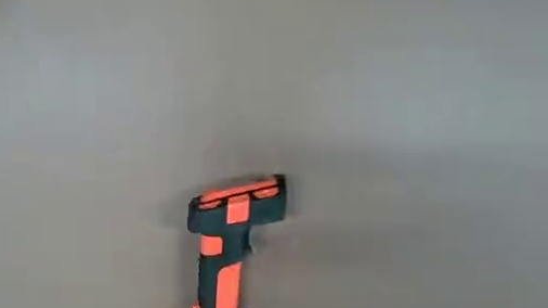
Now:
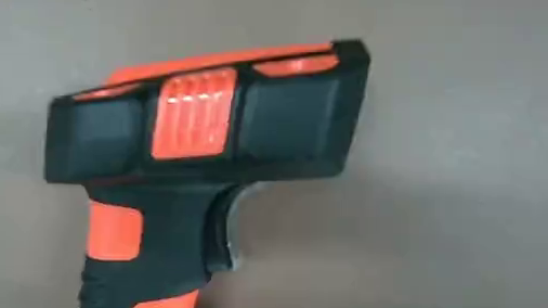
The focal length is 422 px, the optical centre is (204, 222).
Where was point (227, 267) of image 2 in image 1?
[250, 251]
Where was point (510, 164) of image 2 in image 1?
[353, 199]
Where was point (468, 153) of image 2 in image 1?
[336, 197]
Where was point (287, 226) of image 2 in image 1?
[270, 233]
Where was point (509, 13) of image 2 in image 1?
[342, 145]
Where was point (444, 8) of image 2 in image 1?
[318, 146]
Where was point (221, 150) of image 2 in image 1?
[246, 219]
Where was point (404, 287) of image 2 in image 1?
[319, 251]
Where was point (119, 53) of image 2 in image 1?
[199, 176]
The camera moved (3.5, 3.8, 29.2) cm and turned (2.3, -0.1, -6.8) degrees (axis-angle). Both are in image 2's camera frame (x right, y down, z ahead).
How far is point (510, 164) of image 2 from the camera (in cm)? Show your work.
Same point in image 1: (353, 199)
Lens distortion: small
Without the rotation = (353, 199) rotated by (-2.3, 0.1, 6.8) degrees = (354, 234)
Parallax in x = 354 - 510 = -156 px
Pixels from centre = 354 - 204 = 150 px
Depth = (focal length * move right - pixels from centre * move ahead) / parallax = (422 * 3.5 - 150 * 29.2) / (-156) = (1477 - 4380) / (-156) = -2903 / (-156) = 18.6 cm
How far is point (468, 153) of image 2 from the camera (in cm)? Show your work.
Same point in image 1: (336, 197)
Lens distortion: small
Without the rotation = (336, 197) rotated by (-2.3, 0.1, 6.8) degrees = (338, 230)
Parallax in x = 338 - 468 = -130 px
Pixels from centre = 338 - 204 = 134 px
Depth = (focal length * move right - pixels from centre * move ahead) / parallax = (422 * 3.5 - 134 * 29.2) / (-130) = (1477 - 3912.8) / (-130) = -2435.8 / (-130) = 18.7 cm
